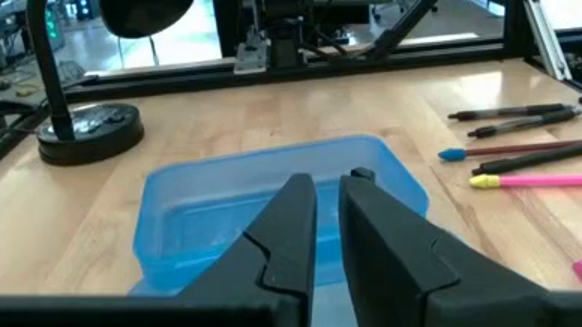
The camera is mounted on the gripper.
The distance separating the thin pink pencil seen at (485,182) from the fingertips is 36cm.
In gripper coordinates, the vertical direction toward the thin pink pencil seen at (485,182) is down.
